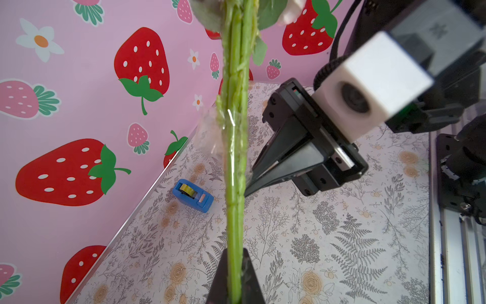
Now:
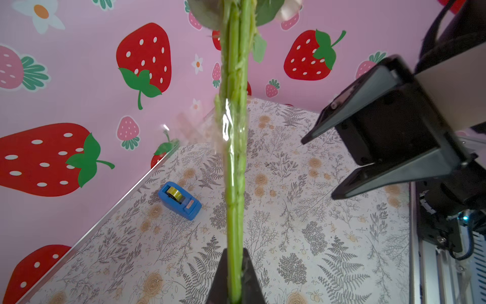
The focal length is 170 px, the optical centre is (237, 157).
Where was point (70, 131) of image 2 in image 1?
[87, 145]
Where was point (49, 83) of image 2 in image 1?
[61, 106]
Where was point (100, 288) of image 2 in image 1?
[134, 279]
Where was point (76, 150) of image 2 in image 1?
[94, 162]
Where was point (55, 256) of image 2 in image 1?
[94, 255]
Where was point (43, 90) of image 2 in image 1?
[57, 113]
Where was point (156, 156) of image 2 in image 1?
[167, 156]
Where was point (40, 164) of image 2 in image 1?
[67, 179]
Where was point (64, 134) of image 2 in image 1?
[82, 149]
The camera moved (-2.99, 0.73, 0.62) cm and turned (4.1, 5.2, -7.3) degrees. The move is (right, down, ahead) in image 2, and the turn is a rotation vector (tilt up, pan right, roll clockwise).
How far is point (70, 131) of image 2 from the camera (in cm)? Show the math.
Same point in image 1: (87, 145)
Lens distortion: small
Corrected for the turn = (87, 145) rotated by (-4.1, -5.2, 7.3) degrees = (61, 135)
Shift in x = 61 - 70 = -9 px, too small to triangulate
Depth ~ 36.5 cm
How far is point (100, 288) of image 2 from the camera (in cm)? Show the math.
Same point in image 1: (134, 279)
Lens distortion: small, but non-square pixels can throw off triangulation
Depth ~ 38.9 cm
